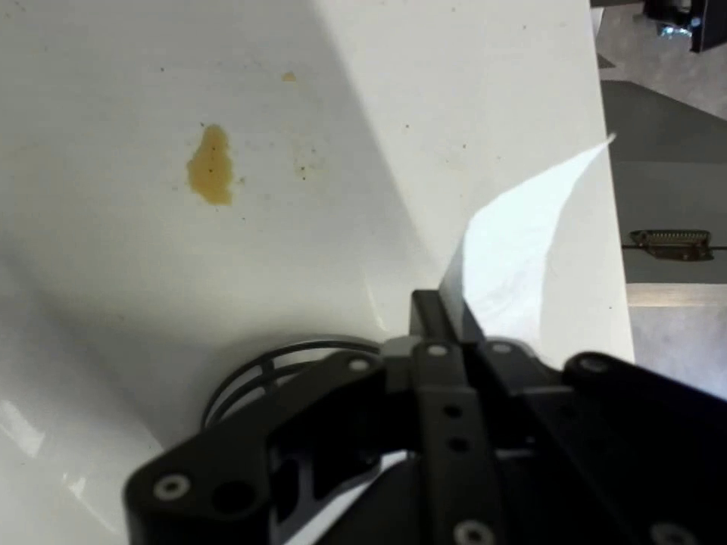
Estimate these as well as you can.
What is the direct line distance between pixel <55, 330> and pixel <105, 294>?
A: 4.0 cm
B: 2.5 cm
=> A
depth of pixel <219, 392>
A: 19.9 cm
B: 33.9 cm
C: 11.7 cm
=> B
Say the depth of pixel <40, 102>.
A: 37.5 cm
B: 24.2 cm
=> B
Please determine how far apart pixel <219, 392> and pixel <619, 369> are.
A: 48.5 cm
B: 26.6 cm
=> B
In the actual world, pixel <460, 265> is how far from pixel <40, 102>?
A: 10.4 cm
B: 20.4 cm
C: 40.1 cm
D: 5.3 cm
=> B
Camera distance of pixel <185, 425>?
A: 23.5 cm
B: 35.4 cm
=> B
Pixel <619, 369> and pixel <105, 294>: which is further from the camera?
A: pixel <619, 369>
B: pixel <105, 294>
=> B
